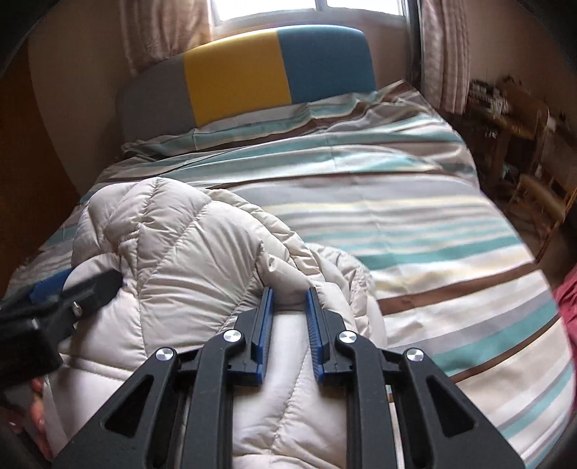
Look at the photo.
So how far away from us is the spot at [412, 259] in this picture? Estimated at 8.2 in.
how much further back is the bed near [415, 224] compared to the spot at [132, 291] It's 5.4 in deeper.
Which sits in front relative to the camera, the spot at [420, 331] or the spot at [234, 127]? The spot at [420, 331] is closest.
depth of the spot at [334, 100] Somewhere near 27.8 in.
